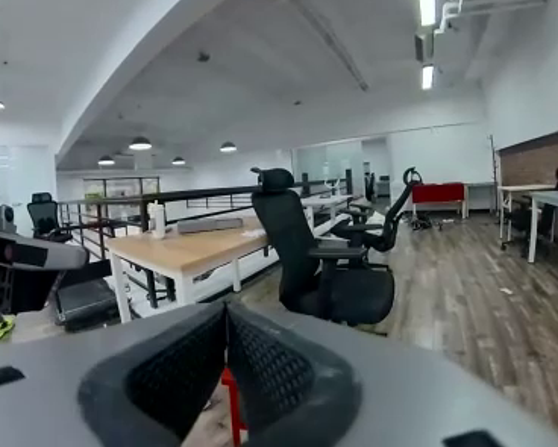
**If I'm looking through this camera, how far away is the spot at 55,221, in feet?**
8.5 ft

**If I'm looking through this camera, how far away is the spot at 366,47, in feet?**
11.5 ft

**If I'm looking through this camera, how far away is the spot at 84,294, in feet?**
4.9 ft

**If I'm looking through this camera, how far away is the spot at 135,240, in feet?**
3.8 ft

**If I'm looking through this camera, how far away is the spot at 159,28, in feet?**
3.4 ft

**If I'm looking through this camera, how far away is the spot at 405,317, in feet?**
5.5 ft

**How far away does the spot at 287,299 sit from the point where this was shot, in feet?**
4.0 ft

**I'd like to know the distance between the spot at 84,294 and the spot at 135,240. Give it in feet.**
3.3 ft

